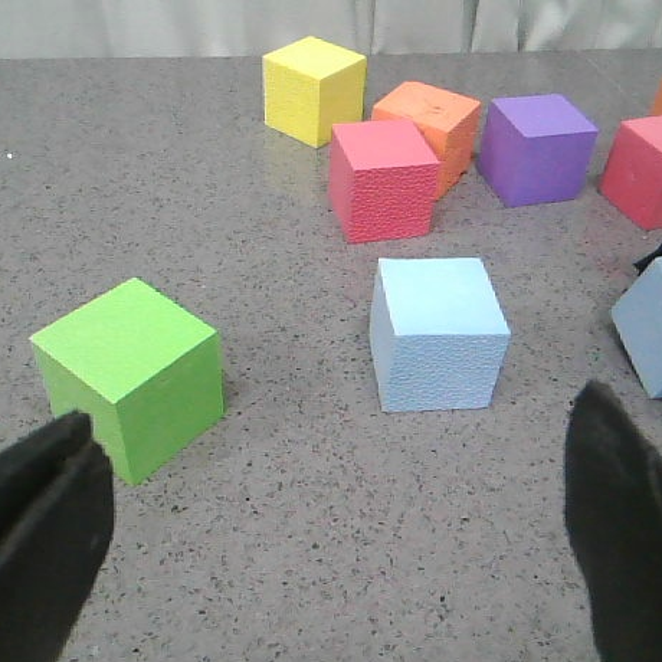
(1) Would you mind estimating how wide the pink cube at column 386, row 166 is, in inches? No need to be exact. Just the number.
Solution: 3
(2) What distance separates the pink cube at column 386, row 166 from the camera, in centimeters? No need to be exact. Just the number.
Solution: 46
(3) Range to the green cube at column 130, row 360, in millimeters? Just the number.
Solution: 315
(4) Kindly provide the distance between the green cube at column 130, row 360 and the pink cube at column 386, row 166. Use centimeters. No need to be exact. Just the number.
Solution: 22
